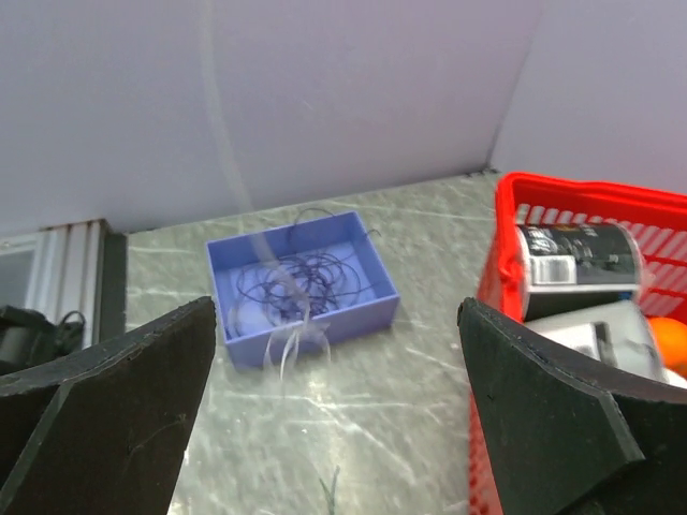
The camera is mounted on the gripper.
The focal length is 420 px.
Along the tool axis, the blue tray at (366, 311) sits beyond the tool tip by 21.4 cm.
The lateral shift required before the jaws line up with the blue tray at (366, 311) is 2.3 cm to the right.
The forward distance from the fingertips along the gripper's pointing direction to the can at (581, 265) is 16.1 cm.
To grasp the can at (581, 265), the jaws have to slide right.
